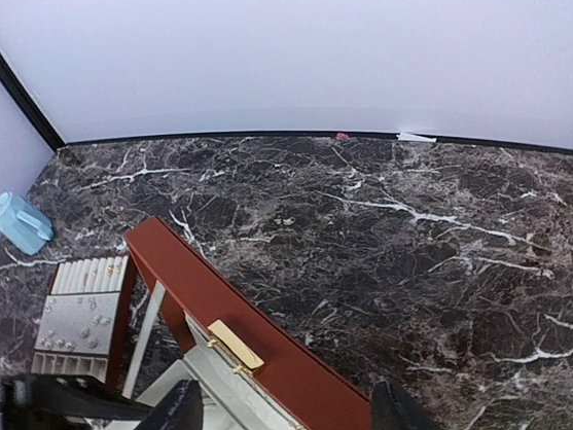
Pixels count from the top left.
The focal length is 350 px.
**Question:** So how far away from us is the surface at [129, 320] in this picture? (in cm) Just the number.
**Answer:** 42.8

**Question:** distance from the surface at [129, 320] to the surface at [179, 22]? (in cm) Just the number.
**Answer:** 44.4

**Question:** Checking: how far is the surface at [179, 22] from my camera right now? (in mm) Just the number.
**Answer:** 473

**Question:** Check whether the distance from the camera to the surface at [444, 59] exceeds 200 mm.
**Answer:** yep

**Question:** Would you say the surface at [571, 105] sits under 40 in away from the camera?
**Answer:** yep

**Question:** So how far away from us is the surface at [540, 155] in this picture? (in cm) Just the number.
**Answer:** 44.9

